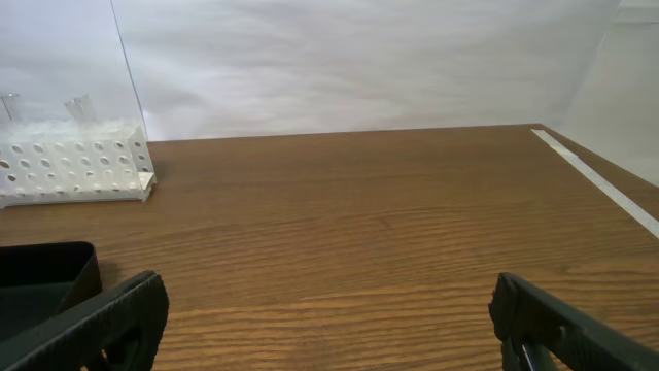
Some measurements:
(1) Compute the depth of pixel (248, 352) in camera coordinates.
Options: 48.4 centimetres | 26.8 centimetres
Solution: 26.8 centimetres
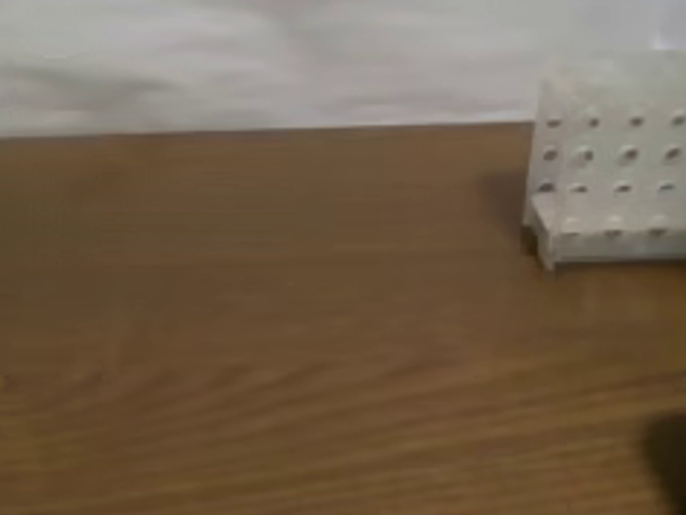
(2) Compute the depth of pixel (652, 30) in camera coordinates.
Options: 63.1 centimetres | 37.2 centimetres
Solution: 63.1 centimetres
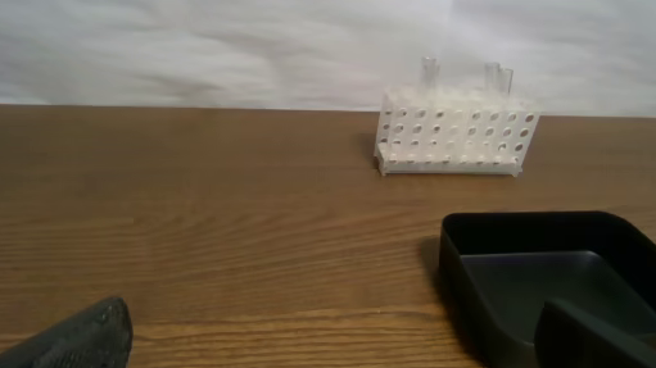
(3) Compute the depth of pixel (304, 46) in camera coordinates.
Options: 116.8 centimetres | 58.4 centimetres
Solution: 58.4 centimetres
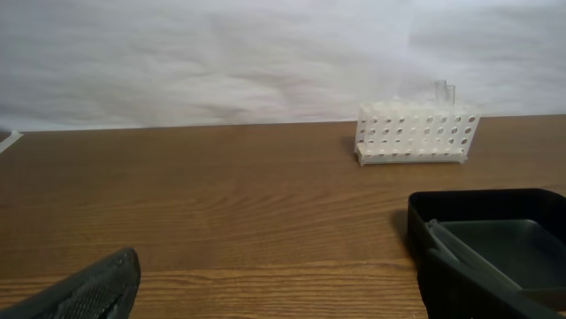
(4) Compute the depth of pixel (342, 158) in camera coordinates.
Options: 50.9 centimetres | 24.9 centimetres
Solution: 50.9 centimetres
